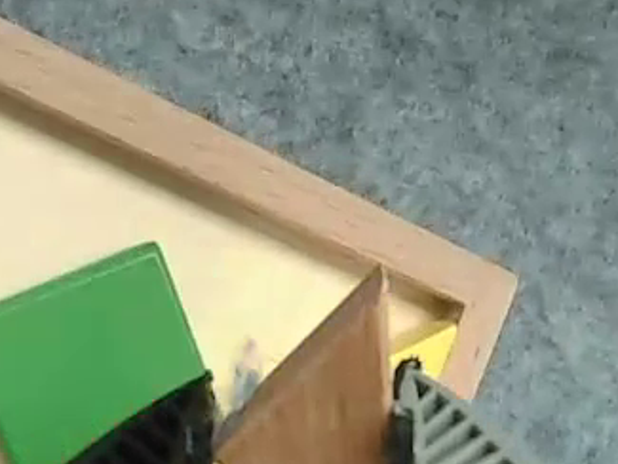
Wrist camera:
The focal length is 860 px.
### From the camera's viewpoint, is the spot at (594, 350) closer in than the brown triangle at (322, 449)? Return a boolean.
False

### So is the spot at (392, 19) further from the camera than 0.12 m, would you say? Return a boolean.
True

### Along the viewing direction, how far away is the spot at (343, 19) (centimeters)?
16.6 cm.

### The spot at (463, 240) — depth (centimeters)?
17.5 cm.

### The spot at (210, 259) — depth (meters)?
0.153 m.

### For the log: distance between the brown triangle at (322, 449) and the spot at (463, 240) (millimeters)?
73 mm.

